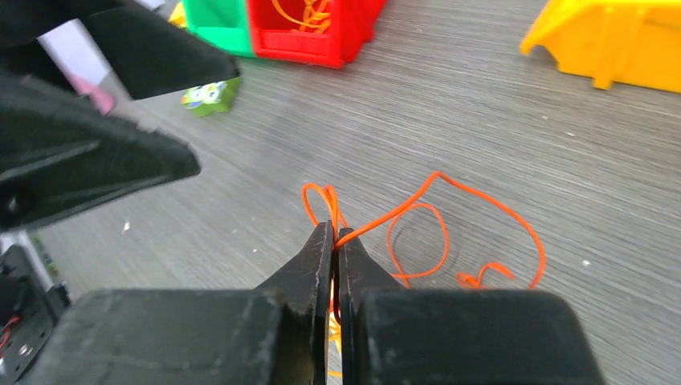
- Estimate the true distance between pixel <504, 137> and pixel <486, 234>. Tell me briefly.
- About 7.7 cm apart.
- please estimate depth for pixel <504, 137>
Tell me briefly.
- Close to 25.9 cm.
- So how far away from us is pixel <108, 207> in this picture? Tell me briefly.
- It's 43.7 cm away.
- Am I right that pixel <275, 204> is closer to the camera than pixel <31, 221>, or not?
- nope
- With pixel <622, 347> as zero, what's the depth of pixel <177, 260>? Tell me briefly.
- It's 16.3 cm farther away.
